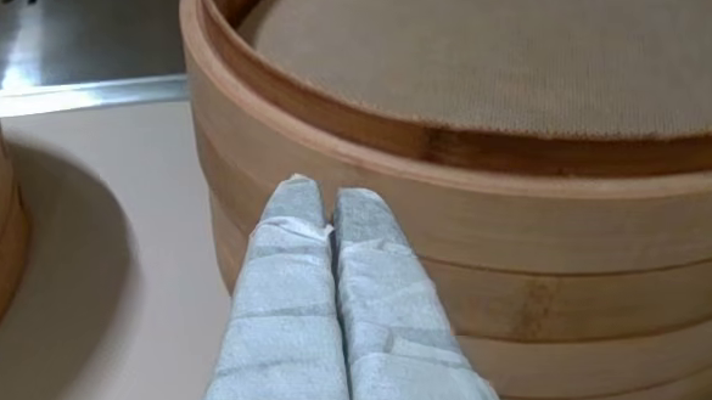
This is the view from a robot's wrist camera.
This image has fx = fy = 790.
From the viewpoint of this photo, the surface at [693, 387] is 314 millimeters away.
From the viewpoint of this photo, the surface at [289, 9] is 373 millimeters away.
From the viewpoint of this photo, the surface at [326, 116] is 264 millimeters away.
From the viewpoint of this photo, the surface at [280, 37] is 352 millimeters away.
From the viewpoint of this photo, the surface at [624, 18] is 380 millimeters away.
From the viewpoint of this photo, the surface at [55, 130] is 460 millimeters away.
